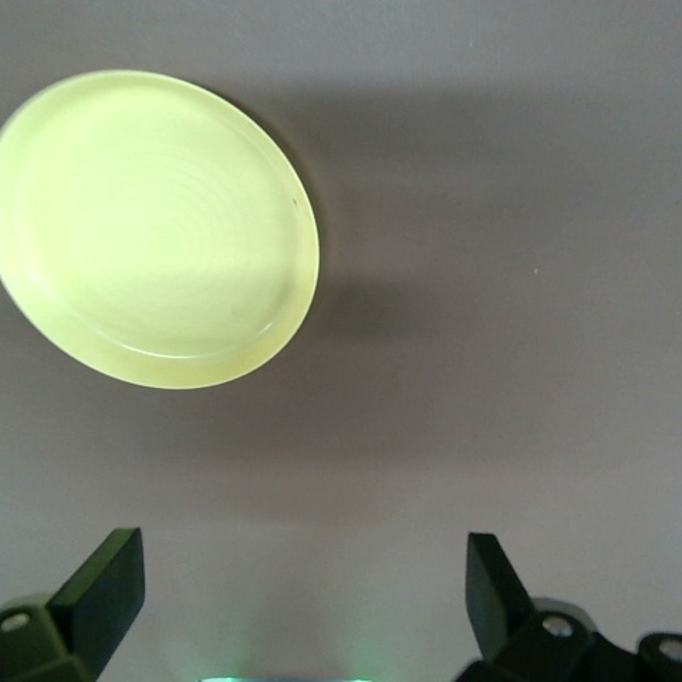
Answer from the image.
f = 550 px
Along where the gripper points, the separation between its tips and the yellow plate located at x=151, y=230 is 168 millimetres.
To bring the tool in line with the yellow plate located at x=151, y=230, nudge it left.
